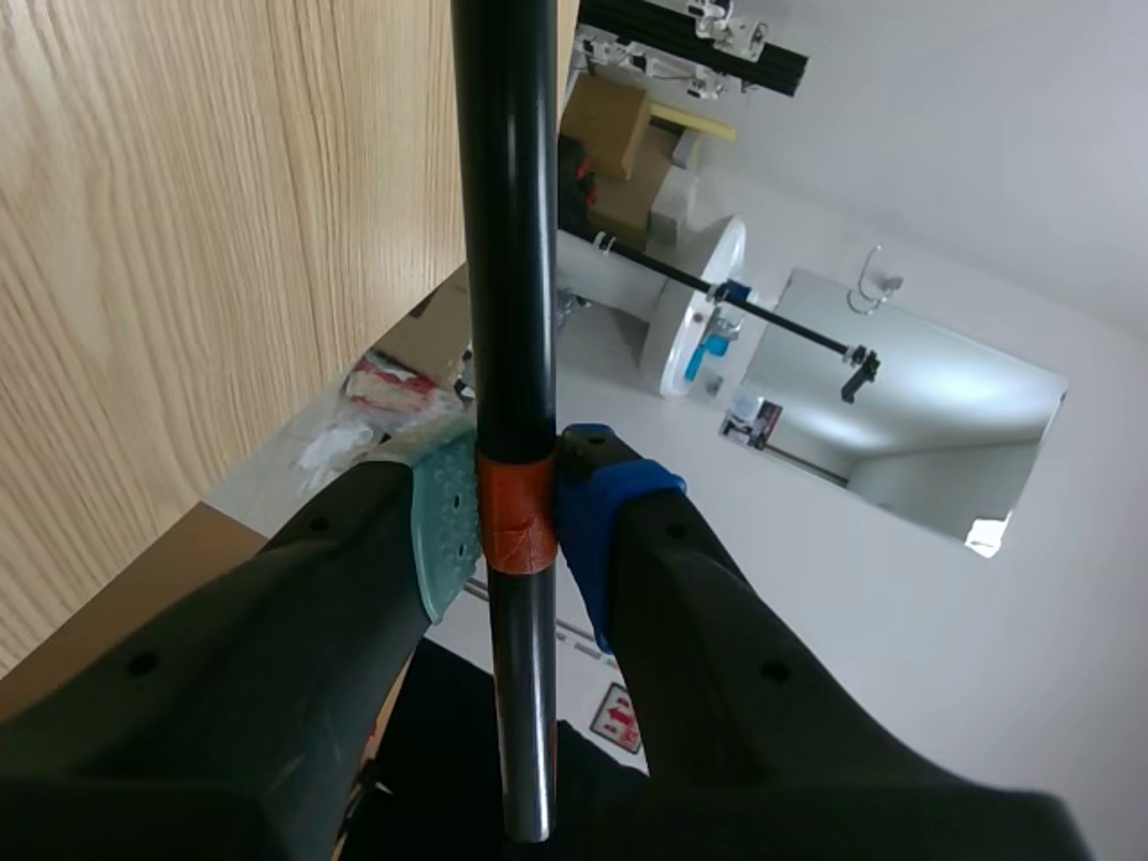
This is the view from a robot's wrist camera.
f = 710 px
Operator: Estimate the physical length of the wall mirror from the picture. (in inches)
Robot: 34.8 inches.
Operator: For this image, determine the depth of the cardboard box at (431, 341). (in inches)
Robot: 71.9 inches.
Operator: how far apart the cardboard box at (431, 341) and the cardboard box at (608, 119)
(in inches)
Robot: 31.7 inches.
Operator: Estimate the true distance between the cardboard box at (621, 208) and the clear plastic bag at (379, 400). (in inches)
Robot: 36.8 inches.
